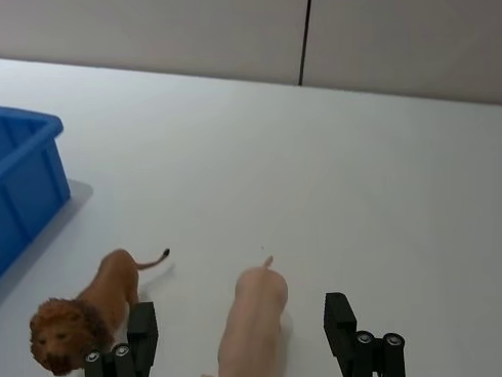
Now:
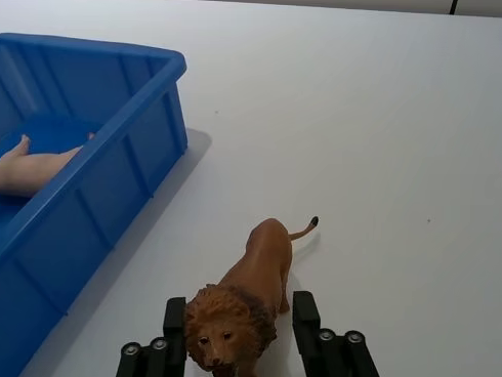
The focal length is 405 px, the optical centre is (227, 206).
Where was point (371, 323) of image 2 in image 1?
[211, 332]
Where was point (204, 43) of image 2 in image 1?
[93, 106]
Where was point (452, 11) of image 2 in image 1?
[300, 82]
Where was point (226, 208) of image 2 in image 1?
[99, 247]
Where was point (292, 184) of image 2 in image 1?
[158, 225]
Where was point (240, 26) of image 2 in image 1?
[127, 92]
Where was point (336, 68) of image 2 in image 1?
[205, 128]
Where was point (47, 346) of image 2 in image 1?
out of view
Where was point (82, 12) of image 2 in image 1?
out of view
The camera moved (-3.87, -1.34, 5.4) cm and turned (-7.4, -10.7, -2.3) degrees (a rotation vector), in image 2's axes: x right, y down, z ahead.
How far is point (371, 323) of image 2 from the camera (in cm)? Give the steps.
In image 1: (211, 332)
Lens distortion: small
Without the rotation = (211, 332) rotated by (7.4, 10.7, 2.3) degrees = (283, 278)
Parallax in x = 283 − 371 = -88 px
Pixels from centre = 283 − 227 = 56 px
Depth = (focal length × move right − pixels from centre × move ahead) / parallax = (405 × (-3.87) − 56 × 5.4) / (-88) = (-1567.35 − 302.4) / (-88) = -1869.75 / (-88) = 21.2 cm
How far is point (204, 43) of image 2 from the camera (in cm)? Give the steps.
In image 1: (93, 106)
Lens distortion: small
Without the rotation = (93, 106) rotated by (7.4, 10.7, 2.3) degrees = (174, 50)
Parallax in x = 174 − 204 = -30 px
Pixels from centre = 174 − 227 = -53 px
Depth = (focal length × move right − pixels from centre × move ahead) / parallax = (405 × (-3.87) − (-53) × 5.4) / (-30) = (-1567.35 − (-286.2)) / (-30) = -1281.15 / (-30) = 42.7 cm
